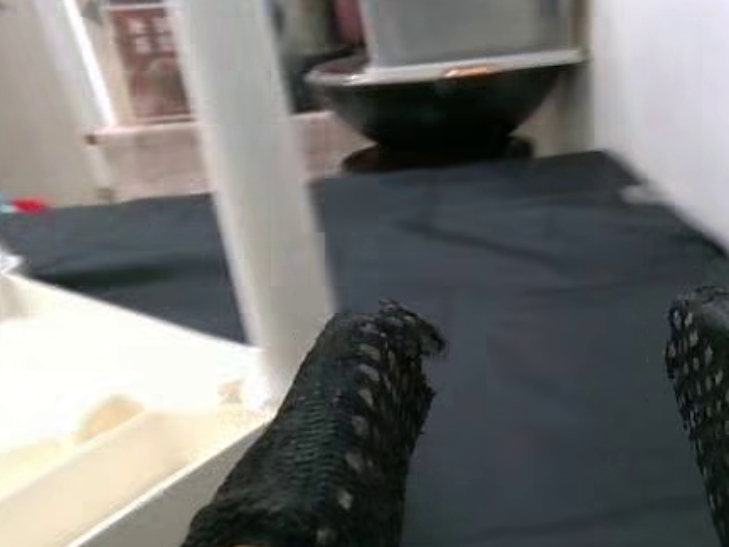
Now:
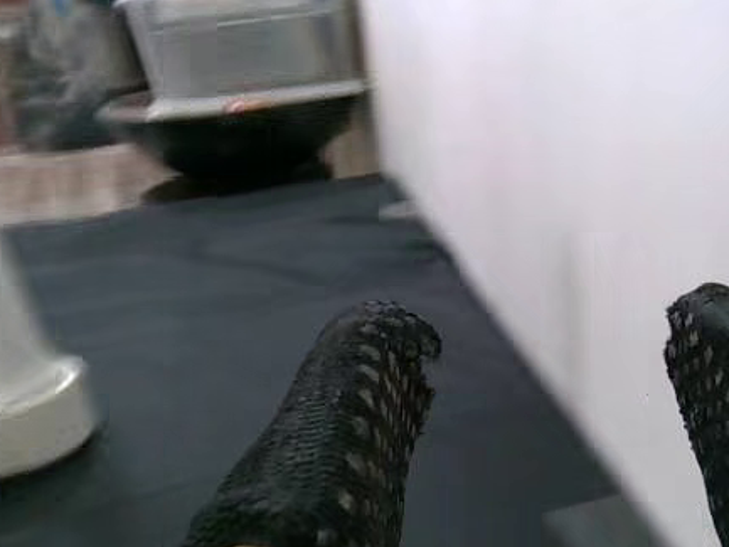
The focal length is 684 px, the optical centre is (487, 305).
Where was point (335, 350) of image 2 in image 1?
on the gripper
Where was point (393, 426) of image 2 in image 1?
on the gripper
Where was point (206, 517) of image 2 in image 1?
on the gripper
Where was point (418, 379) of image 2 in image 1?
on the gripper
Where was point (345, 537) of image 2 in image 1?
on the gripper
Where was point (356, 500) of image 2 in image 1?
on the gripper
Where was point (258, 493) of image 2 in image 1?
on the gripper
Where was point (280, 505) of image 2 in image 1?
on the gripper
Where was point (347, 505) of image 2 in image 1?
on the gripper
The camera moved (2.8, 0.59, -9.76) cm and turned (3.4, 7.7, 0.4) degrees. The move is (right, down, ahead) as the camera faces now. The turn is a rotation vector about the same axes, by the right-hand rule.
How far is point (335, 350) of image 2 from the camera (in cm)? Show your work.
In image 1: it moves with the camera, so can't triangulate
Depth ≈ 8.0 cm
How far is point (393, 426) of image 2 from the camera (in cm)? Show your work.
In image 1: it moves with the camera, so can't triangulate
Depth ≈ 7.8 cm
